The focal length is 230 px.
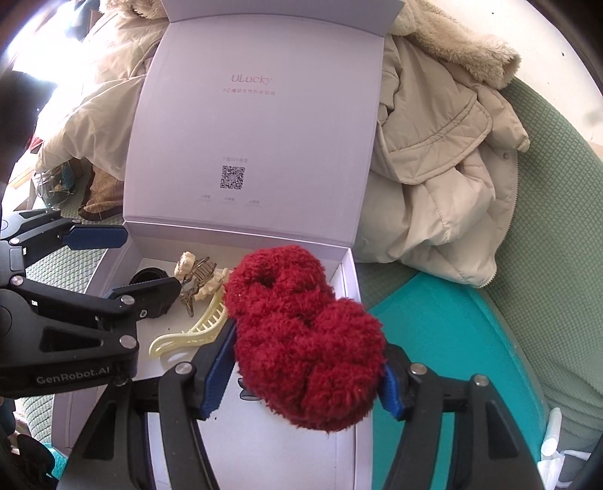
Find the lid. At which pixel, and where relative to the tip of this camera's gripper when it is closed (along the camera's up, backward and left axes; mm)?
[256, 124], offset (146, -36, 37)

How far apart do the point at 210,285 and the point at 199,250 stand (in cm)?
4.0

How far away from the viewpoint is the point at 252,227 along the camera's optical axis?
194 mm

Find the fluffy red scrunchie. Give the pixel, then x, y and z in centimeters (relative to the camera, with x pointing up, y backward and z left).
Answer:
[301,339], at (-3.1, -8.7, -0.1)

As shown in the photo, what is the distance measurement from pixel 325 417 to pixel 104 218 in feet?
1.174

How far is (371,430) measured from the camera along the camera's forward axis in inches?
4.38

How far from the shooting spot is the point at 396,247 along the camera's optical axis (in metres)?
0.237

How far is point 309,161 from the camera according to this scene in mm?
178

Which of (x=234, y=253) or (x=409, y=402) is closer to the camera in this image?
(x=409, y=402)

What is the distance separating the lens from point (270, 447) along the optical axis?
126 millimetres

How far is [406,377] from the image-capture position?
0.238 feet

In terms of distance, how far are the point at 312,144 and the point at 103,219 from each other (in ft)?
0.995

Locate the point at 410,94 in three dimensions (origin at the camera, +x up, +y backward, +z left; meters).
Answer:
(0.195, -0.201, -0.131)

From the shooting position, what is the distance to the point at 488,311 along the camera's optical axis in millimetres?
267

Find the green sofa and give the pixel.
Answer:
(557, 196)

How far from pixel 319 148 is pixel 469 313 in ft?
0.953

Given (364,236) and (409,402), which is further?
(364,236)

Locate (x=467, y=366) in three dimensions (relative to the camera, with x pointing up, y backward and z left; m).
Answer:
(-0.133, -0.206, -0.206)

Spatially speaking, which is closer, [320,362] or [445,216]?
[320,362]

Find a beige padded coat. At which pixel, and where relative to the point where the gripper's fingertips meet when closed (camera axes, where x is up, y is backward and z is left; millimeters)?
(445, 161), offset (155, -96, -177)

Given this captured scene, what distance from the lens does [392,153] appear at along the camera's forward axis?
0.211 m
